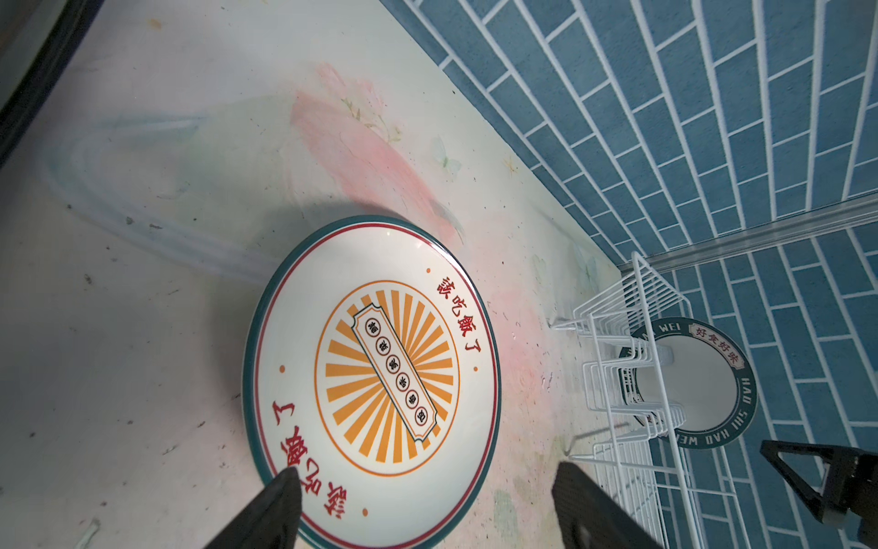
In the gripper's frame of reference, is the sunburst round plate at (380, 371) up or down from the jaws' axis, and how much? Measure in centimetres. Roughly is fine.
down: 5
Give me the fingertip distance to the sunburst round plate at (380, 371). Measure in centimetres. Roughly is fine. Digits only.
12
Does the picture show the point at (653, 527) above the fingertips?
no
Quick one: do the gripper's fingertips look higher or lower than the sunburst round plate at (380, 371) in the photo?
lower
